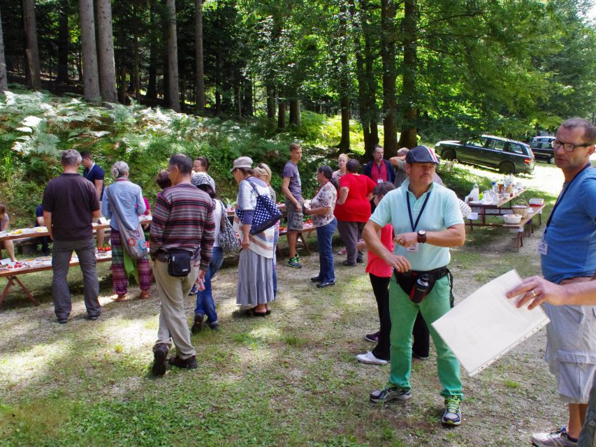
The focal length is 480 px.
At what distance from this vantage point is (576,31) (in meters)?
14.9

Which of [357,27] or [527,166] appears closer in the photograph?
[357,27]

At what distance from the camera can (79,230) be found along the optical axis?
5.54 m

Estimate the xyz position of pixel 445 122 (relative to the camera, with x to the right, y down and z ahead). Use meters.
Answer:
(4.17, -2.86, 13.72)

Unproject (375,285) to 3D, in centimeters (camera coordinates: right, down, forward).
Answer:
(75, 60, 465)

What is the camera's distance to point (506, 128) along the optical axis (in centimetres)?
1372

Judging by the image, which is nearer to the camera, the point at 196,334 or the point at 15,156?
the point at 196,334

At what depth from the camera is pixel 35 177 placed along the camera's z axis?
10.3 m

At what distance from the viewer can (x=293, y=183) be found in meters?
8.12

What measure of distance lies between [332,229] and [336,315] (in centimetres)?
176

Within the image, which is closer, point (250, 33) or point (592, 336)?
point (592, 336)

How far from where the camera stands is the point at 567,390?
9.75ft

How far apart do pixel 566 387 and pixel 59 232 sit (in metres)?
5.13

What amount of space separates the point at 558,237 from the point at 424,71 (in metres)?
11.4

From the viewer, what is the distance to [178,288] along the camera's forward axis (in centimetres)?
427

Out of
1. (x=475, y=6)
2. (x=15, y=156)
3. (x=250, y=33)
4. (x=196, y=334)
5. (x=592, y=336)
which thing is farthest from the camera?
(x=250, y=33)

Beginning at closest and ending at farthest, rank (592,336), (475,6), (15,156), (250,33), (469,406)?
(592,336) → (469,406) → (15,156) → (475,6) → (250,33)

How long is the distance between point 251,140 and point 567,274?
11.6 m

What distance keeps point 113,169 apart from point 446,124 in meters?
10.2

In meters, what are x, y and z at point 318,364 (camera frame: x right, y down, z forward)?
(0.20, 1.34, 4.59)

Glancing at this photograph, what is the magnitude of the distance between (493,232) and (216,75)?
15.5 meters

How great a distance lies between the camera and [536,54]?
13.6m

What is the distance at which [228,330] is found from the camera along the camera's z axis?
542cm
